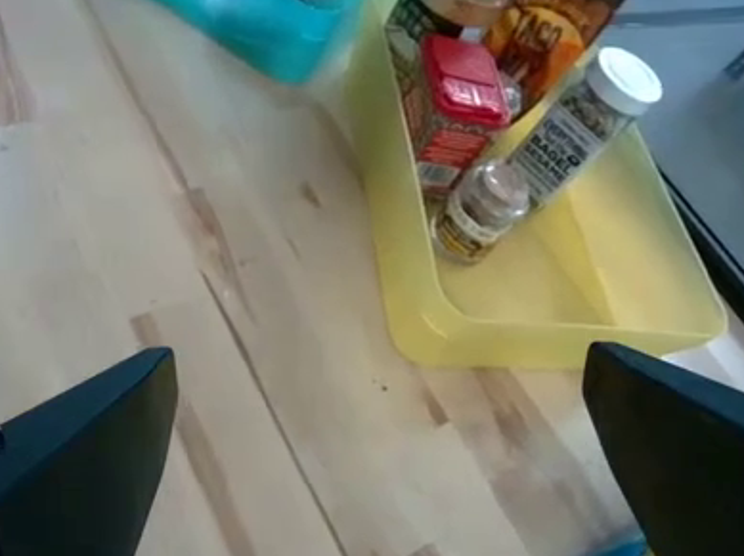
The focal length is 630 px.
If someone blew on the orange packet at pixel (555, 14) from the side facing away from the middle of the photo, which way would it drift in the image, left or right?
Left.

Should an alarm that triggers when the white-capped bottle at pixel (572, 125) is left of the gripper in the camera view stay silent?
Yes.

